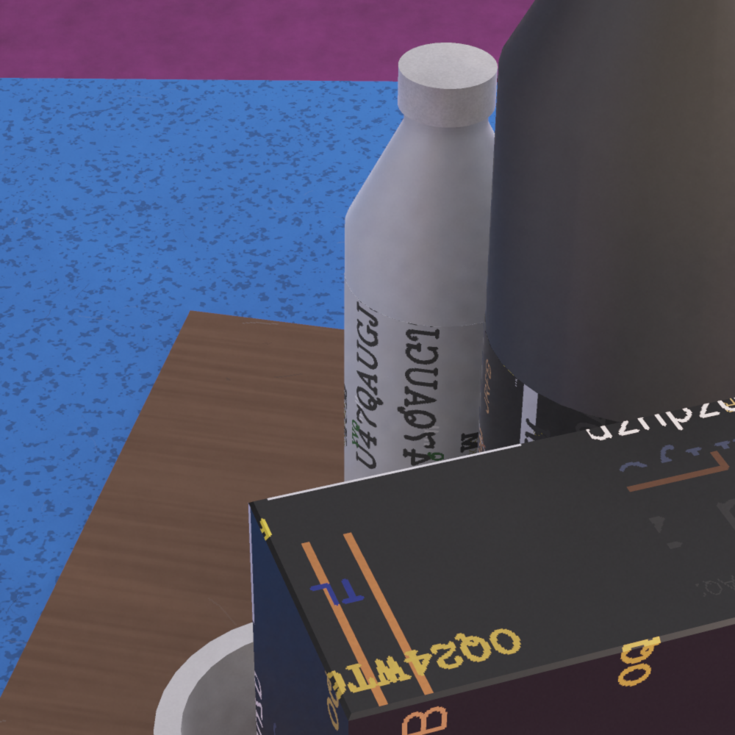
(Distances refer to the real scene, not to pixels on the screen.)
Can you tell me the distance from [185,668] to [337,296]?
0.276 m

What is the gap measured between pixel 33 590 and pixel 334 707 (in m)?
0.350

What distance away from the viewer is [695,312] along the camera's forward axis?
1.548 ft

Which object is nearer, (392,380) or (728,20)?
(728,20)

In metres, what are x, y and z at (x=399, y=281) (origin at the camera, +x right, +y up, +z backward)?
(0.010, 0.027, -0.599)

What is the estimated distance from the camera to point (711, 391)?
48.7cm

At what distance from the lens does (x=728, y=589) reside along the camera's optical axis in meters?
0.356

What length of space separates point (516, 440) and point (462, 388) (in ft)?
0.335

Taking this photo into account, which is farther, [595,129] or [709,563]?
[595,129]

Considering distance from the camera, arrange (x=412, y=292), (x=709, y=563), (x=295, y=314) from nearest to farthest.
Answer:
(x=709, y=563)
(x=412, y=292)
(x=295, y=314)

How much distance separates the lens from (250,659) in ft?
1.915

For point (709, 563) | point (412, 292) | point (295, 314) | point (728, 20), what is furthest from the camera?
point (295, 314)

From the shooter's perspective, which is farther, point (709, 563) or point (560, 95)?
point (560, 95)

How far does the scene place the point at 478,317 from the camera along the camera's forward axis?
60.5 centimetres

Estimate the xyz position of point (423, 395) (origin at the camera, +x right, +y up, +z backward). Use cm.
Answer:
(1.8, -0.9, -62.1)

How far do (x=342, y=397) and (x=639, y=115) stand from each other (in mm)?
326

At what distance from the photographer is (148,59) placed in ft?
8.798

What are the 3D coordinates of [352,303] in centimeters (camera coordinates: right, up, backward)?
(-0.5, 2.0, -62.2)

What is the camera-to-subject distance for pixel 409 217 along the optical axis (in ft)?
1.946

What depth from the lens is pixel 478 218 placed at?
59.3cm

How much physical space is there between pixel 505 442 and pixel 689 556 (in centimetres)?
16.4

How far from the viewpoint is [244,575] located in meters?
0.675
